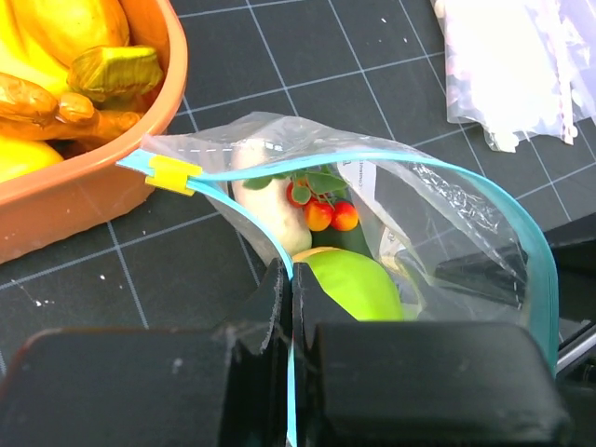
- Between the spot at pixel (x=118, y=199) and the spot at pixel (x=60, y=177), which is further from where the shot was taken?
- The more distant is the spot at pixel (x=118, y=199).
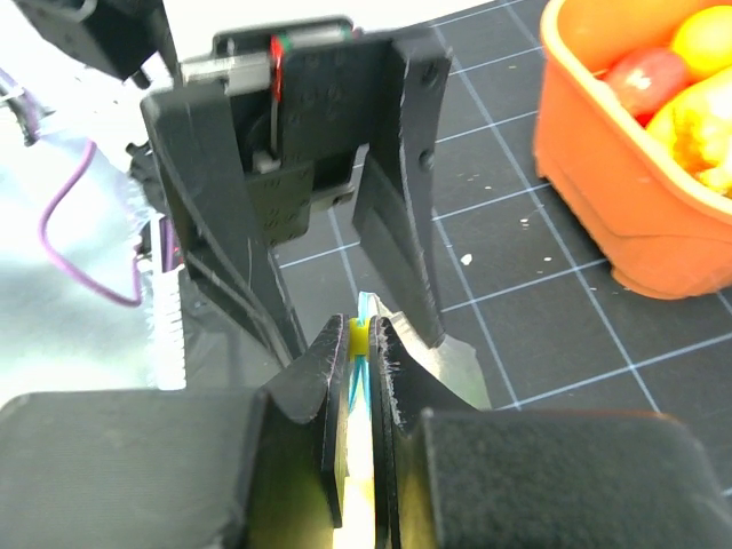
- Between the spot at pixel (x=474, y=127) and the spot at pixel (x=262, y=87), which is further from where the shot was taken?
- The more distant is the spot at pixel (x=474, y=127).
